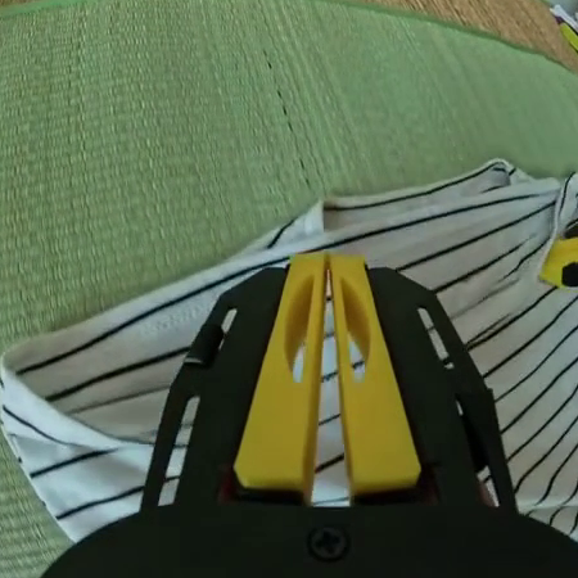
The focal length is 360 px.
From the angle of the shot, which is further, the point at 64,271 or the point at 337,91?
the point at 337,91

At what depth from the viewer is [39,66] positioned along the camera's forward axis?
0.222 metres

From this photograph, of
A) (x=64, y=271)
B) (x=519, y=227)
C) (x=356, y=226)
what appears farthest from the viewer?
(x=519, y=227)

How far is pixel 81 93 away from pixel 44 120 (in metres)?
0.035

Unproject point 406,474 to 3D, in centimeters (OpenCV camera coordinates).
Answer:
(2.2, 3.6, 6.2)

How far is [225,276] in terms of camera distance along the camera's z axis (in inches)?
8.72

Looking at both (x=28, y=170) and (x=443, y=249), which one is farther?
(x=443, y=249)

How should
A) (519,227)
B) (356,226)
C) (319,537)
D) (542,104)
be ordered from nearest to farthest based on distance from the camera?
(319,537) < (356,226) < (519,227) < (542,104)

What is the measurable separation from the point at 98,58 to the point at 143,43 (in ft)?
0.131

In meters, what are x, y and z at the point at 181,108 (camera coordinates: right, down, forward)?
(-0.083, -0.133, 0.248)

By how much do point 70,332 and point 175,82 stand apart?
0.197 m

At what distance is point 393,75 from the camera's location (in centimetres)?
32.8

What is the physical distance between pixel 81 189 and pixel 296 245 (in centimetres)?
15.0

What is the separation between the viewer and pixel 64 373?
18.5 cm

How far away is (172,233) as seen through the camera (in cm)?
22.8

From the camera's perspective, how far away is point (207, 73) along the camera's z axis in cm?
26.1

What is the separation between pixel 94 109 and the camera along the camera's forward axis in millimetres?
229

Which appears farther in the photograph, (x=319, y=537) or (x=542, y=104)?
(x=542, y=104)

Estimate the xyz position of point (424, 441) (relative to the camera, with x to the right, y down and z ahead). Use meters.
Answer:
(0.027, 0.031, 0.067)

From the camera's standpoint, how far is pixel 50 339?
18.9 centimetres

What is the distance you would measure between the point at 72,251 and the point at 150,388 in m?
0.100

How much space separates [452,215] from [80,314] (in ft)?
0.965

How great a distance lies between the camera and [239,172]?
0.824 ft
